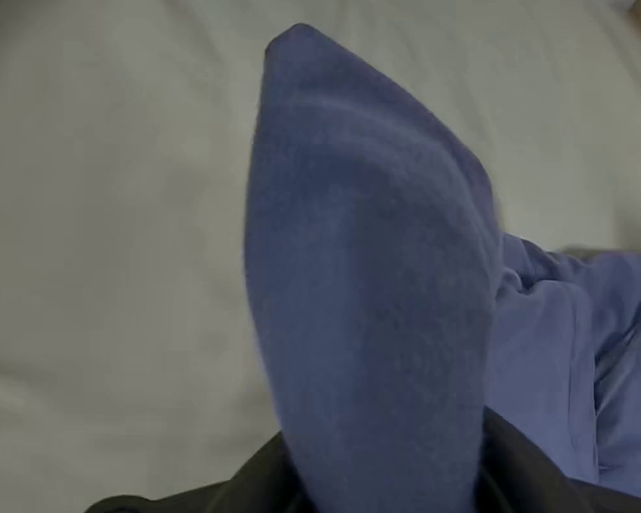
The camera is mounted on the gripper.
Q: How far away does the point at column 623, row 404 sit from the point where this was shot (mm)?
A: 170
Q: Estimate the true distance between the point at column 192, row 145 and the point at column 194, row 34. In mm, please.
A: 144
Q: Nearer to camera: the point at column 192, row 145, or the point at column 548, row 273?
A: point at column 548, row 273
Q: Depth estimate for the point at column 156, row 448, please. In mm, please.
A: 173
Q: Estimate the camera's range to the point at column 223, row 247. In mm, please.
A: 220
Q: What depth does the camera see the point at column 615, row 145 at (mm)?
A: 307
Q: Can you measure the point at column 223, row 247 to the point at column 615, row 145 (mm)?
A: 413
